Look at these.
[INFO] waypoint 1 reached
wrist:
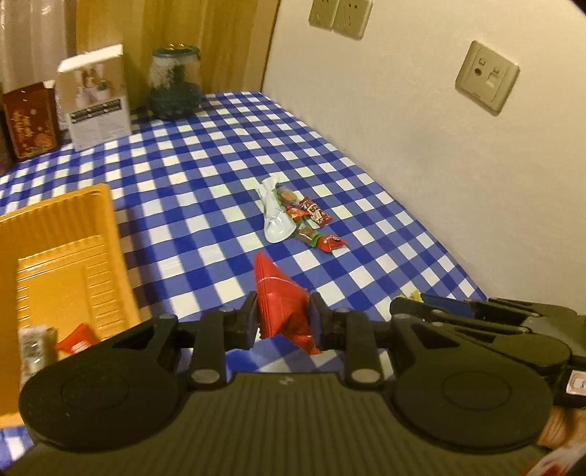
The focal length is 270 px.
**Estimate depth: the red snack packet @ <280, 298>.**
~5.5 in

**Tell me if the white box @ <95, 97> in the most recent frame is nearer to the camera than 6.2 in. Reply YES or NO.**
NO

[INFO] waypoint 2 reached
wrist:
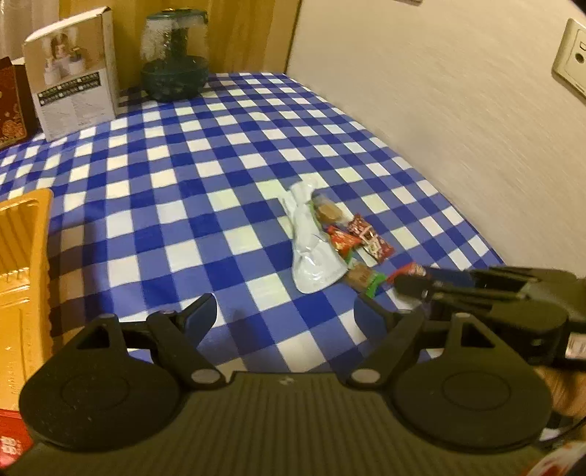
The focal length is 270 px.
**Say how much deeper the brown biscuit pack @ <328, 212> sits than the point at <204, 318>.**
~5.7 in

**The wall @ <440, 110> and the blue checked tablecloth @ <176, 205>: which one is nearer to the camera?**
the blue checked tablecloth

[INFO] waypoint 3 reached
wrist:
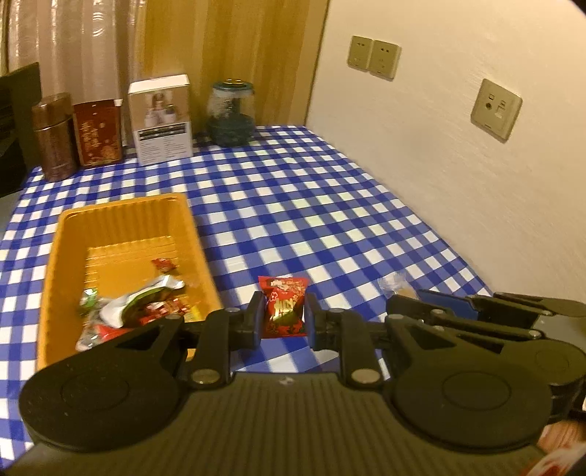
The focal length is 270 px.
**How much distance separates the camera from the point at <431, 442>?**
~1.4 in

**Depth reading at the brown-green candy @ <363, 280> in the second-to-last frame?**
~8.6 in

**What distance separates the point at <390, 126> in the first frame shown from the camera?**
~17.7 in

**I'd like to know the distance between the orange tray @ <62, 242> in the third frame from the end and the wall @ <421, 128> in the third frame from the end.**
~22.8 in

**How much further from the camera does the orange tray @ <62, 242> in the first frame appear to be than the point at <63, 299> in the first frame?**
~1.7 in

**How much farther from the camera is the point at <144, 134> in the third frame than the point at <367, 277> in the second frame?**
11.7 in

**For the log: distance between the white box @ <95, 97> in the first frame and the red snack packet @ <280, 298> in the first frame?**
~20.0 in

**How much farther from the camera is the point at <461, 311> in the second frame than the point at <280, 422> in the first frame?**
3.1 in

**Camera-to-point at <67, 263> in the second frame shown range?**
~7.4 in

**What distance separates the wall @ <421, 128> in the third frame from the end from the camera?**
~15.6 in

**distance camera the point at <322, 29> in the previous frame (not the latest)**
~17.4 in

